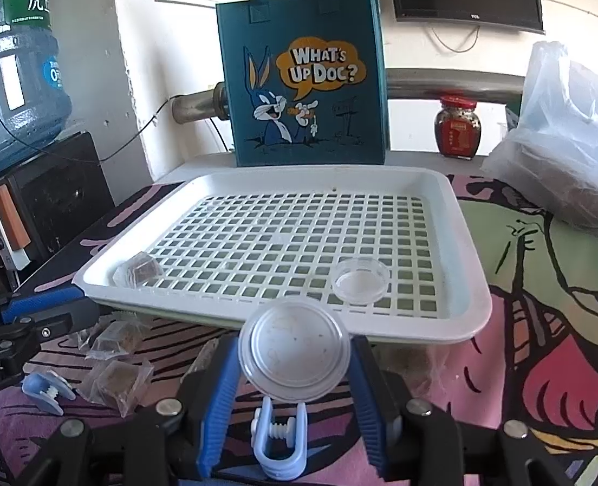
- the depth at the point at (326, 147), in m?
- The depth is 0.518 m.
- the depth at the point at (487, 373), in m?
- The depth is 0.162 m.
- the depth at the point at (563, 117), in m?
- The depth is 0.282 m.
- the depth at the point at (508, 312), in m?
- The depth is 0.199 m.
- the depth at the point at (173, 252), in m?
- The depth is 0.306 m.
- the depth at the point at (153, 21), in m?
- The depth is 0.518 m.
